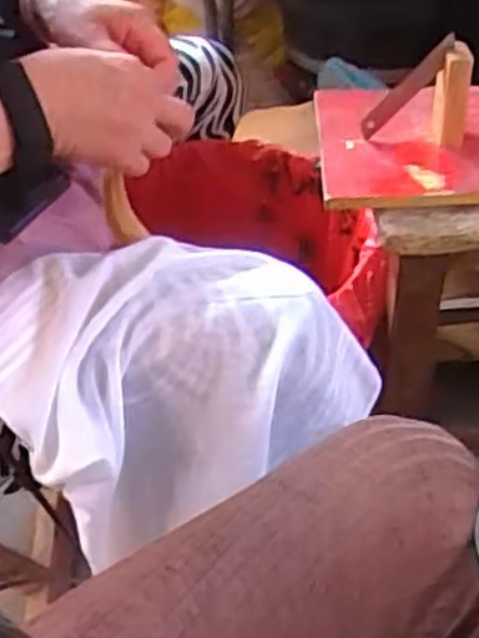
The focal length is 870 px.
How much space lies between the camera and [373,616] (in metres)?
0.369

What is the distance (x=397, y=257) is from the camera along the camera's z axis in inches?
25.19

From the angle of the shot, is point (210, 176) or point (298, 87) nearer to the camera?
point (210, 176)

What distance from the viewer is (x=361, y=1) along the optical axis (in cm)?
119.6

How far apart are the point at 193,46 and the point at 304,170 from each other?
0.537 ft

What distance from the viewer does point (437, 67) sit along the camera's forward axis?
26.50 inches

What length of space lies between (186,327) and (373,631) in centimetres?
22.4

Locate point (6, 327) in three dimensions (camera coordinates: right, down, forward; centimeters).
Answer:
(-13.6, 0.5, 52.1)

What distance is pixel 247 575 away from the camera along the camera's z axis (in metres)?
0.374

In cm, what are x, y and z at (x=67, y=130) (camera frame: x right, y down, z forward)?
(-11.2, -12.4, 58.1)

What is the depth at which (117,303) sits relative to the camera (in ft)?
1.762

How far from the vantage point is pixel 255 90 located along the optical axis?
1.530 metres

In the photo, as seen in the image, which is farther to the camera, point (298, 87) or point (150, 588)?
point (298, 87)

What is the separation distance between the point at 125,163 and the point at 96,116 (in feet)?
0.124

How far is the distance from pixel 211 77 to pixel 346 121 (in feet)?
0.730

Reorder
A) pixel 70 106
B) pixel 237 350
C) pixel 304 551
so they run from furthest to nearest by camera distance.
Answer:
1. pixel 70 106
2. pixel 237 350
3. pixel 304 551

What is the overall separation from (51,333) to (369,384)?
209mm

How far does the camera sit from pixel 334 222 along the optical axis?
85.7 centimetres

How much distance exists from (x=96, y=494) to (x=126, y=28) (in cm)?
34.6

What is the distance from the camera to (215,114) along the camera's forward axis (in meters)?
0.915

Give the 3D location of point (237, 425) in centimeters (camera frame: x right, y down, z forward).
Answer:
(-0.1, 6.7, 54.5)

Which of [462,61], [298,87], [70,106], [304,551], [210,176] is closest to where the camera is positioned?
[304,551]

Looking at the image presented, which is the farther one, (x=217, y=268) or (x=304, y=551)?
(x=217, y=268)
